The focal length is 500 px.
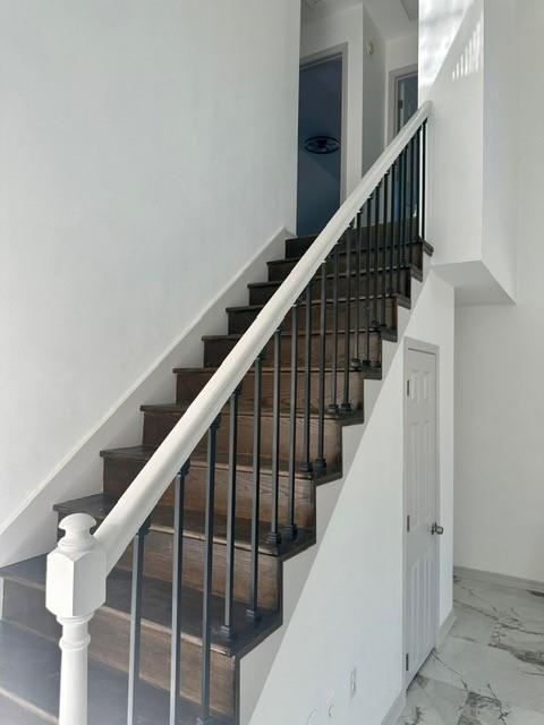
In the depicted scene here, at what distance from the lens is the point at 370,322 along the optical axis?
2.30 meters

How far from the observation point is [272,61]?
11.3 feet

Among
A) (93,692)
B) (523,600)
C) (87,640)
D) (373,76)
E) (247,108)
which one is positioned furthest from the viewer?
(373,76)

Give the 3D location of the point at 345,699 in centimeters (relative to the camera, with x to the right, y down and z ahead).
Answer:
(29, 133, 199)

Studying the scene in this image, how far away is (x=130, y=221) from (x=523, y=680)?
3294 mm

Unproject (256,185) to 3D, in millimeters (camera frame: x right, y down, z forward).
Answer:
(-100, -1165, 3314)

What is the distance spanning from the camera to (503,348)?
4320 millimetres

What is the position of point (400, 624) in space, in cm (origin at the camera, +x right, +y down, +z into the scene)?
(65, 133, 256)

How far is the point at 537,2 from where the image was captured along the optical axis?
4145 millimetres

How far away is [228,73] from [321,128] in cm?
356

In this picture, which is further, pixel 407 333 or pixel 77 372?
pixel 407 333

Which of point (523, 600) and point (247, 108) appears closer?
point (247, 108)

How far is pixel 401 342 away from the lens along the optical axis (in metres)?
2.56

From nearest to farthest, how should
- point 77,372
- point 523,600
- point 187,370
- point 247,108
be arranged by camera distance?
point 77,372 → point 187,370 → point 247,108 → point 523,600

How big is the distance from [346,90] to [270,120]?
1554mm

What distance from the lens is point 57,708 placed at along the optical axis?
54.4 inches

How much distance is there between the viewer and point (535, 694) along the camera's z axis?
9.02ft

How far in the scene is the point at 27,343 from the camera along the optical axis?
194 cm

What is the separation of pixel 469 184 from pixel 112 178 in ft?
6.12

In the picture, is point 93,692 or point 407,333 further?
point 407,333

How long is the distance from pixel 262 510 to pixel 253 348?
0.77m

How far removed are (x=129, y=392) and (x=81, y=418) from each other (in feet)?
0.97

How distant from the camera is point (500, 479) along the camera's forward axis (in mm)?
4328
